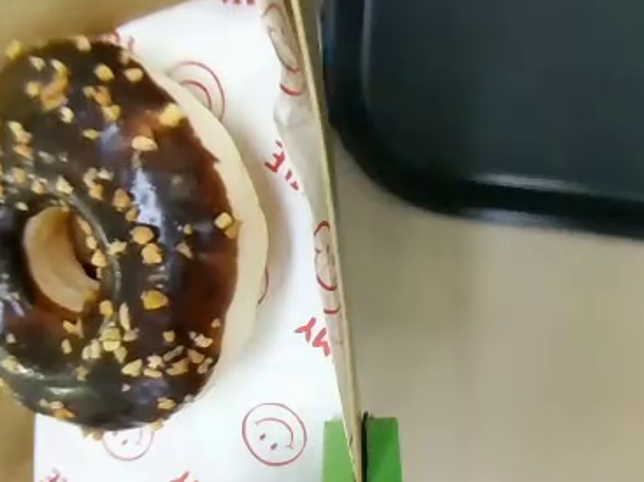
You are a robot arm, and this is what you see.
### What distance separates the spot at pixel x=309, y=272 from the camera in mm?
139

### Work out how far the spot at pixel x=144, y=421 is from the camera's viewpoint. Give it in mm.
131

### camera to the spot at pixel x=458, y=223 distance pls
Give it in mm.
267

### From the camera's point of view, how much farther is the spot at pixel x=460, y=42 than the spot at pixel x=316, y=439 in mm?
104

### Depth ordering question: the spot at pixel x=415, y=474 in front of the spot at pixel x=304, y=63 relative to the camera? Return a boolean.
False

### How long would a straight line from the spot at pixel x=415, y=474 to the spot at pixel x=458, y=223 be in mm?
127

